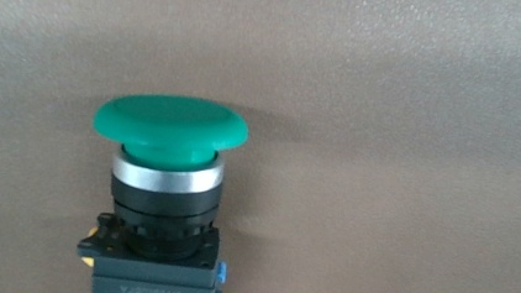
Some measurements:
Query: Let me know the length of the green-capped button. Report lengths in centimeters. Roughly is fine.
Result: About 4cm
